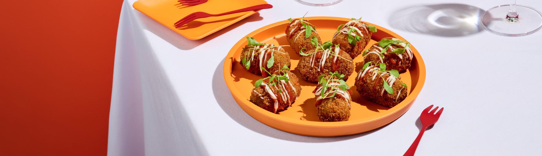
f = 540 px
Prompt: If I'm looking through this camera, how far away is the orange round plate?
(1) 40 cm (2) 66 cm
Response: 2

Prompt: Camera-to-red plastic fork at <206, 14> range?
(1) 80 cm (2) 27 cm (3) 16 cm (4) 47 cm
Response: 1

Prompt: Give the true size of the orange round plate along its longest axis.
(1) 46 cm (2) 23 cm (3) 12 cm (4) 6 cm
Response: 2

